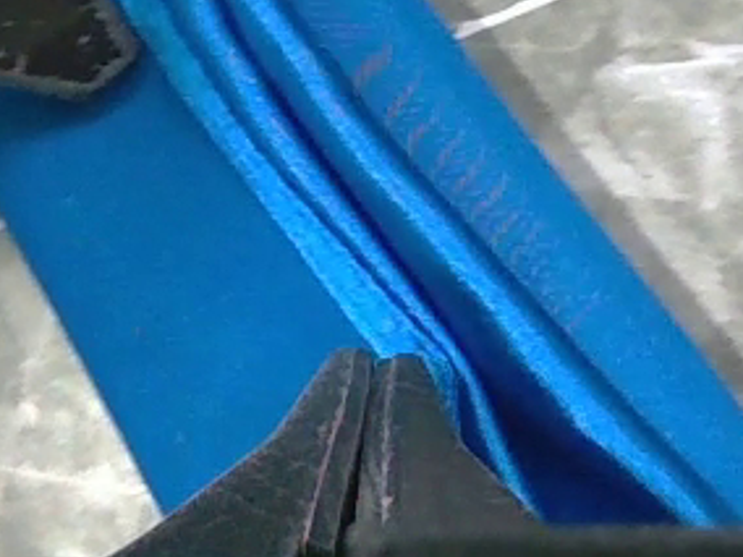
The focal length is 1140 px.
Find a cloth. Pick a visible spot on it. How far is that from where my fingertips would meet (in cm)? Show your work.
Where the fingertips would meet: pixel (379, 381), depth ≈ 14.9 cm
Cloth: pixel (299, 202), depth ≈ 16.6 cm
Ahead = object depth - fingertip depth = 16.6 - 14.9 = 1.7 cm
Right of the fingertips ≈ -1.2 cm
Down from the fingertips ≈ -2.4 cm
Straight-line distance = sqrt(ahead^2 + right^2 + down^2) = sqrt(1.7^2 + (-1.2)^2 + (-2.4)^2) = 3.2 cm
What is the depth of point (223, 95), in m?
0.173
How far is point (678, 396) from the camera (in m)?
0.143
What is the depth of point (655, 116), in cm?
16.0
